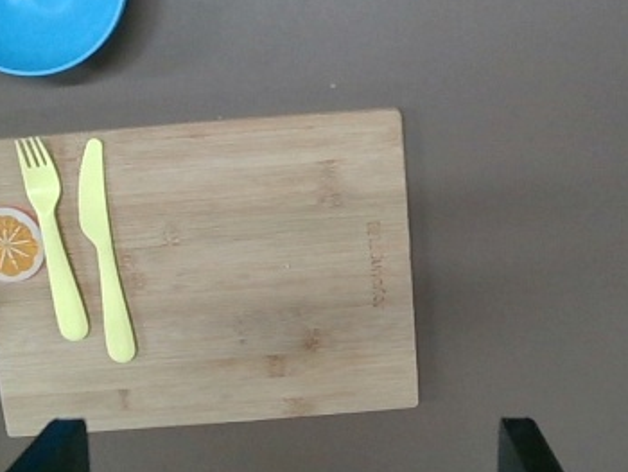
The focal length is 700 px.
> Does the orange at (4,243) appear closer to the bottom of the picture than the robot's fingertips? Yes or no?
No
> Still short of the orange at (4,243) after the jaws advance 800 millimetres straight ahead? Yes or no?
No
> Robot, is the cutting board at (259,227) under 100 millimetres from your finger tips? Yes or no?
No
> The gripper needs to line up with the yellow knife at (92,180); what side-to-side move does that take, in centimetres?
17.5 to the left
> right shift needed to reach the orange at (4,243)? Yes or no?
No
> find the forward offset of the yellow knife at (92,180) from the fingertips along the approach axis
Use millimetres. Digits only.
357
